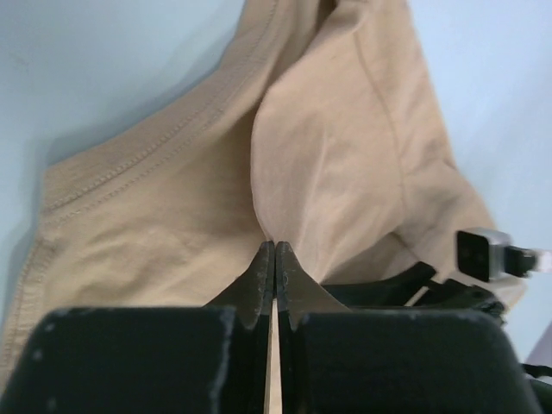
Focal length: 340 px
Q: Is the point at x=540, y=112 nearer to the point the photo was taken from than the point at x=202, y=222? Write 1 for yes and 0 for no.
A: 0
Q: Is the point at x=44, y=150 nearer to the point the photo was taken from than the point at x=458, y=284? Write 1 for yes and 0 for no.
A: 1
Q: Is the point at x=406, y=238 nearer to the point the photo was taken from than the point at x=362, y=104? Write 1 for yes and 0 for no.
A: 0
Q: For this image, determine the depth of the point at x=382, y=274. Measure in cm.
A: ~30.9 centimetres
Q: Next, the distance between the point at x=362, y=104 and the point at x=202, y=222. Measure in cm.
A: ~13.3 centimetres
